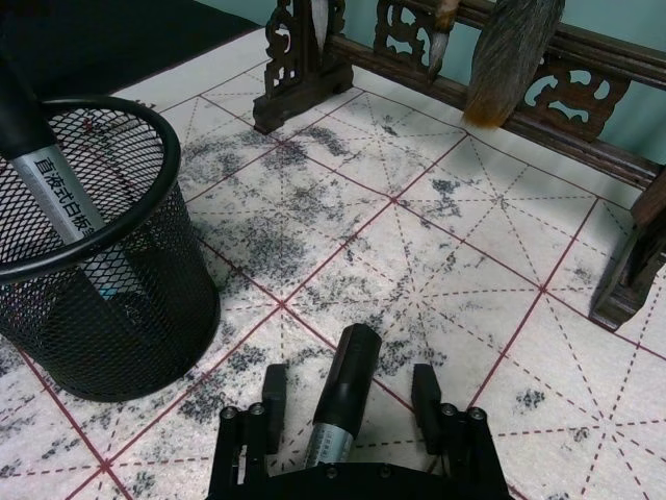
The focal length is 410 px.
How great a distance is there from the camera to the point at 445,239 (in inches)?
9.55

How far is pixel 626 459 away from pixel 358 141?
238 mm

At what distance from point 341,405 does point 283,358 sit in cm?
4.1

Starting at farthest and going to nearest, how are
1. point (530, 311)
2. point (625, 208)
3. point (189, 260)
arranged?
1. point (625, 208)
2. point (530, 311)
3. point (189, 260)

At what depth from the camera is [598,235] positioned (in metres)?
0.248

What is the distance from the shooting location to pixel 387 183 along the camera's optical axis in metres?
0.272

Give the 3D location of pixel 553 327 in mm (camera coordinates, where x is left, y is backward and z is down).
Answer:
(-113, -206, 39)

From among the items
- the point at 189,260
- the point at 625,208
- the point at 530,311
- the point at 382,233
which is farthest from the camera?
the point at 625,208

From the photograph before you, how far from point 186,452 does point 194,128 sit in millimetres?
232

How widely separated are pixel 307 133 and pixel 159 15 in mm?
277

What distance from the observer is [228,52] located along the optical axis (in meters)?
0.392

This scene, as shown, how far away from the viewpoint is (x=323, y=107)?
33.3 centimetres

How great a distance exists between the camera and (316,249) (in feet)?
0.772

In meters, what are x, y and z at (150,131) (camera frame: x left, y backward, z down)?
(0.069, -0.157, -0.046)

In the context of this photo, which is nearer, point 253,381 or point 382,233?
point 253,381

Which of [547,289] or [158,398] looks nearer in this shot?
[158,398]

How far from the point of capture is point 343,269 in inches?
8.93

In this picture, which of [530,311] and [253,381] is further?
[530,311]

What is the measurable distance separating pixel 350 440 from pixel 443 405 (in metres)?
0.041

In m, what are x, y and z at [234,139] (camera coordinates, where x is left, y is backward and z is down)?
(0.071, -0.303, -0.082)

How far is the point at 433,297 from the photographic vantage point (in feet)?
0.708

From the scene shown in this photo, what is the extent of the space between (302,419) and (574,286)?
162mm

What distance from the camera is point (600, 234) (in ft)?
0.814
